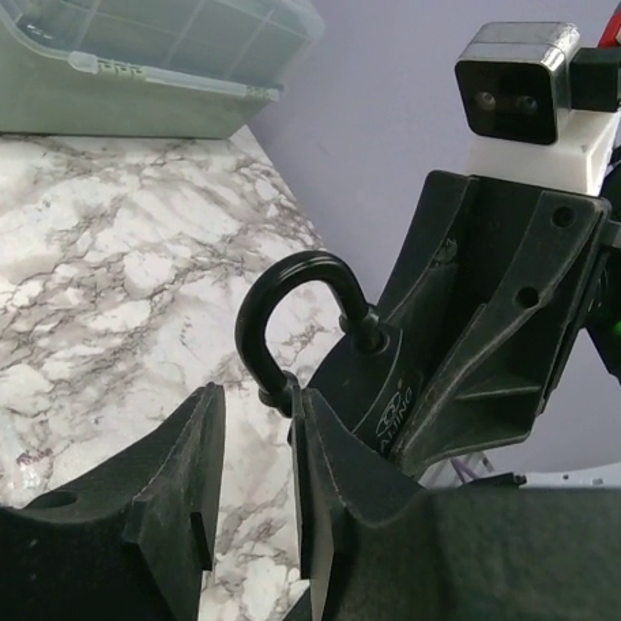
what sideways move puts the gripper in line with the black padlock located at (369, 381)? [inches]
Right 1.4 in

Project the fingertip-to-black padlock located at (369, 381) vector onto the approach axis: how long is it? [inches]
0.7 in

